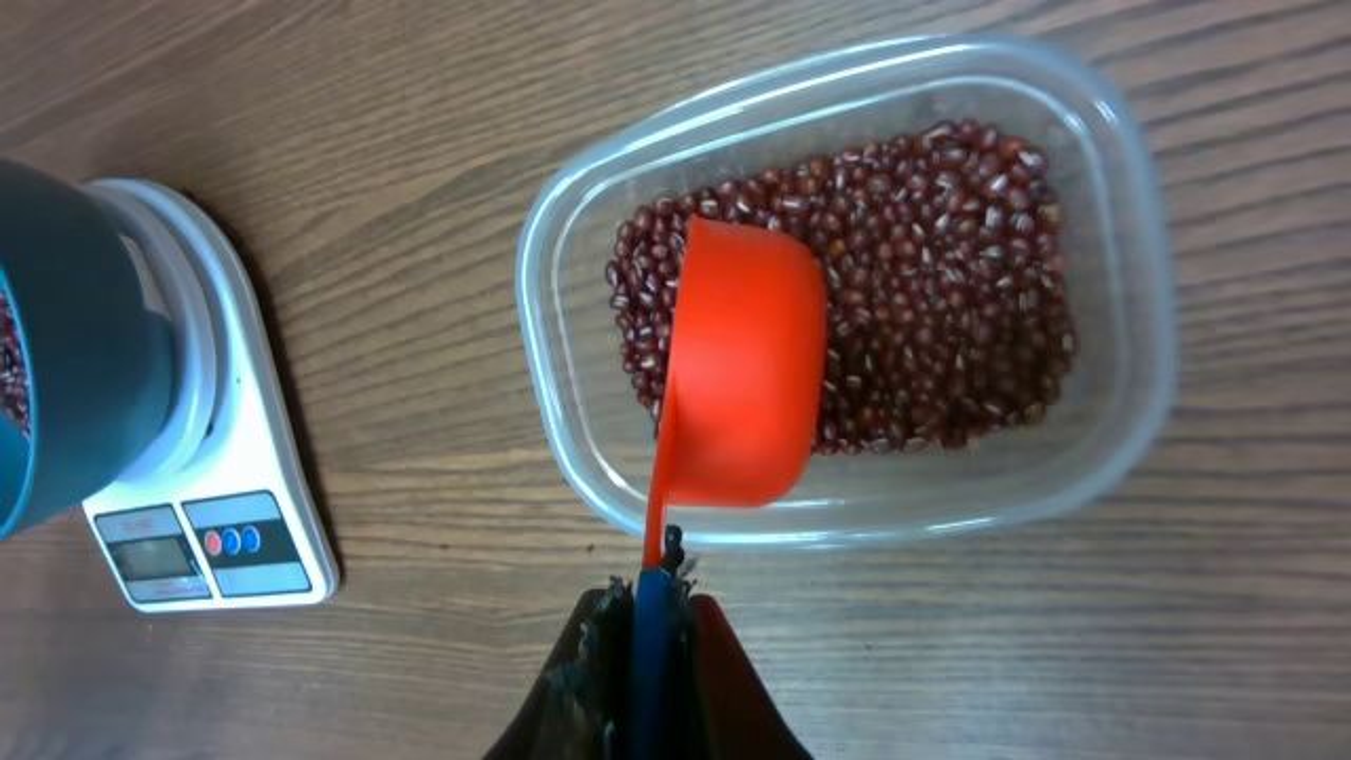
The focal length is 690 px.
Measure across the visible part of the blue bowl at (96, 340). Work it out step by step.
Real size ≈ 12.2 cm
Edge pixels: (86, 197), (86, 497)
Apparent size = 497 - 197 = 300 px
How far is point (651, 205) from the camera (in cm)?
21.8
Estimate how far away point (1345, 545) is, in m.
0.200
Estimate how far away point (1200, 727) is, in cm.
22.1
